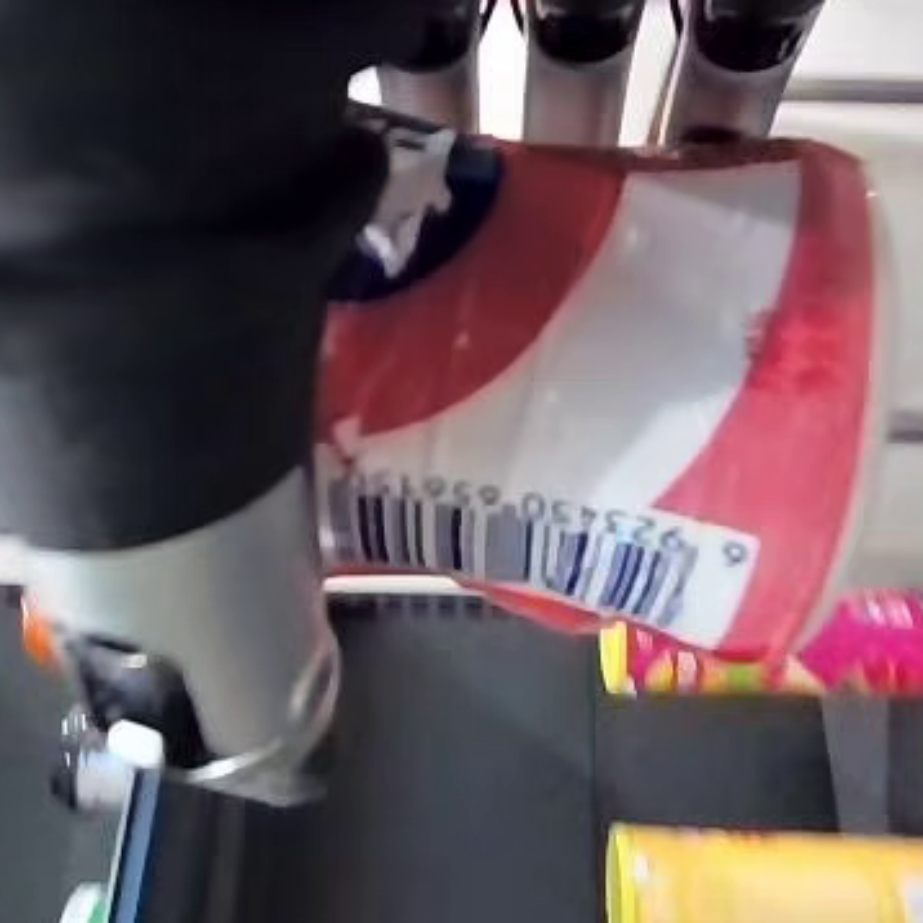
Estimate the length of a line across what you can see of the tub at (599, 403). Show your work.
True size ≈ 5.6 cm
Opposite edges: (599, 150), (599, 614)
Size in the image = 614 − 150 = 464 px
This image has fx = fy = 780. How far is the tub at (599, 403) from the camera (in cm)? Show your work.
Depth = focal length × true size ÷ size in the image = 780 × 5.6 ÷ 464 = 9.4 cm
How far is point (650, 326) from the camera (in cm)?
8.8
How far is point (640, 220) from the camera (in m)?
0.09
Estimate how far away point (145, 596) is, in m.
0.07
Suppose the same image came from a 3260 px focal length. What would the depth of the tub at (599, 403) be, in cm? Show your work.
Depth = focal length × true size ÷ size in the image = 3260 × 5.6 ÷ 464 = 39.3 cm
